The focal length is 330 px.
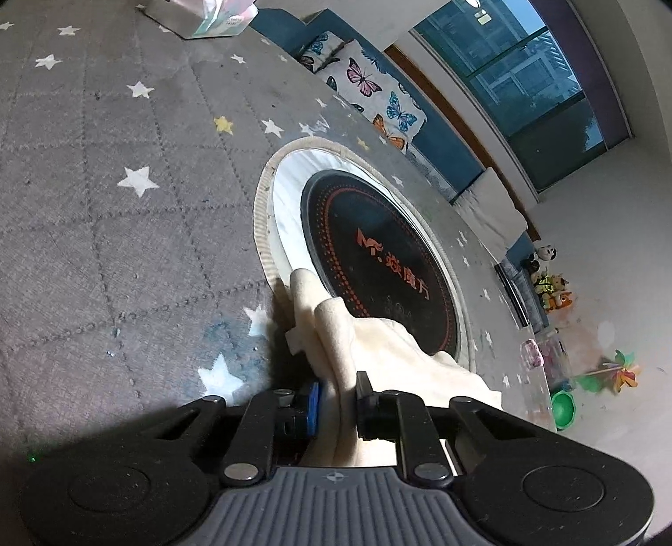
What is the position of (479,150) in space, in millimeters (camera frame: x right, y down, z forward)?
(1071, -938, 2162)

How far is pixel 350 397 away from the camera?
0.436 ft

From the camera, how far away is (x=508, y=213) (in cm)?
198.7

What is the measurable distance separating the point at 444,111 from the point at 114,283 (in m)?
2.31

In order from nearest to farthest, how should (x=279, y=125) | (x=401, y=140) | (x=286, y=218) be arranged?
(x=286, y=218) → (x=279, y=125) → (x=401, y=140)

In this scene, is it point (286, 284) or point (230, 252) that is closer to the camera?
point (230, 252)

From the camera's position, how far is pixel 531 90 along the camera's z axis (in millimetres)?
2124

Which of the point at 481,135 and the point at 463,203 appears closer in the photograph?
the point at 463,203

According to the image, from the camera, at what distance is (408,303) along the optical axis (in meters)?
0.31

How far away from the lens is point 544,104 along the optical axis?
7.173 feet

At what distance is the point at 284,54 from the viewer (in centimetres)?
44.4

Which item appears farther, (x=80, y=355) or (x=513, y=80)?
(x=513, y=80)

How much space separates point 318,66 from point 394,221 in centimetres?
133.9

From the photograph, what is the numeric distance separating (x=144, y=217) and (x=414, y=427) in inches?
6.10

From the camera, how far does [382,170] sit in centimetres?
43.5

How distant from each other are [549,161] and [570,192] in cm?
35.9

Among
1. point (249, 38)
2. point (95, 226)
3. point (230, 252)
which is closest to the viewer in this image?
point (95, 226)

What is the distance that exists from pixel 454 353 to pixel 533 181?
3151mm

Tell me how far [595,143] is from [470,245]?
307.4 cm

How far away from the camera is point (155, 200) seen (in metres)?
0.16

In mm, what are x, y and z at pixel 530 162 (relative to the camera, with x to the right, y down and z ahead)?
(1829, -1083, 2575)

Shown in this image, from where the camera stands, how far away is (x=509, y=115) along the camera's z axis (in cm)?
233.6

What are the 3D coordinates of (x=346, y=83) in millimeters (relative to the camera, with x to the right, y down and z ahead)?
(46, -857, 1295)
